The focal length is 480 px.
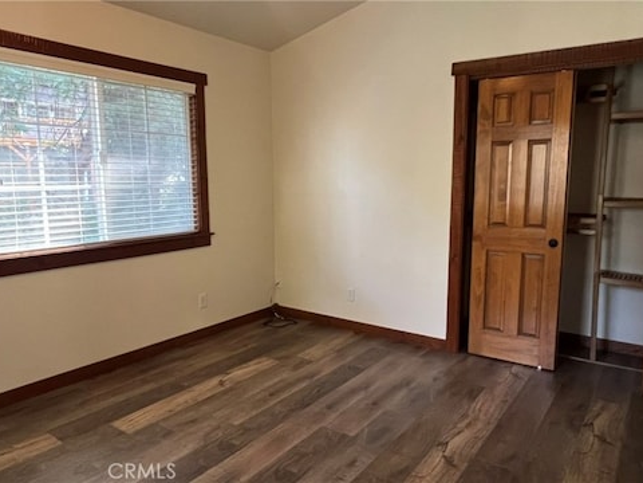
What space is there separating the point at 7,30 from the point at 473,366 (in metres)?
3.66

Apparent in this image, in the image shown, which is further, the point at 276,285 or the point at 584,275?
the point at 276,285

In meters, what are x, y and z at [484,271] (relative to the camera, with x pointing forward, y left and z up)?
(3.59, -1.23, -0.23)

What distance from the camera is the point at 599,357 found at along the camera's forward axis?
3.60 meters

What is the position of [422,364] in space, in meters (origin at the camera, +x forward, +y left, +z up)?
(3.56, -0.75, -0.91)

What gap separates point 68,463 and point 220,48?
3.18 metres

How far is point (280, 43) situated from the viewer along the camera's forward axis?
172 inches

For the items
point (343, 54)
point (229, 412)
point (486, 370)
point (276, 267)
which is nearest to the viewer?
point (229, 412)

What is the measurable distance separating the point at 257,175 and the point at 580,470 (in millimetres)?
3387

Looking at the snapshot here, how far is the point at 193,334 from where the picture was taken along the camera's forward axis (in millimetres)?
4082

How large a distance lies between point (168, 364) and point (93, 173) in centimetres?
146

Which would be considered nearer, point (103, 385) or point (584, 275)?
point (103, 385)

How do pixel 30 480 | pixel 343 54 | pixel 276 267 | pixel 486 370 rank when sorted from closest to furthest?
pixel 30 480
pixel 486 370
pixel 343 54
pixel 276 267

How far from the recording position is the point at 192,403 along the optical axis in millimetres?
2995

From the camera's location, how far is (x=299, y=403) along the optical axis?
9.81 feet

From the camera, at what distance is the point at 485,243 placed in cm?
357

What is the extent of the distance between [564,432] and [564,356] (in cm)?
121

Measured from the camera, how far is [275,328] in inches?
176

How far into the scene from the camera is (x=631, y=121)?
3360 mm

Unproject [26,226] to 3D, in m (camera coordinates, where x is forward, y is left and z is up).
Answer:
(2.98, 1.79, 0.09)

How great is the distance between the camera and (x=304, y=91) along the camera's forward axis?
4.35m

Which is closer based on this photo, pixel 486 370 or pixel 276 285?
pixel 486 370

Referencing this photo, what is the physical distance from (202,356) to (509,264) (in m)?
2.42
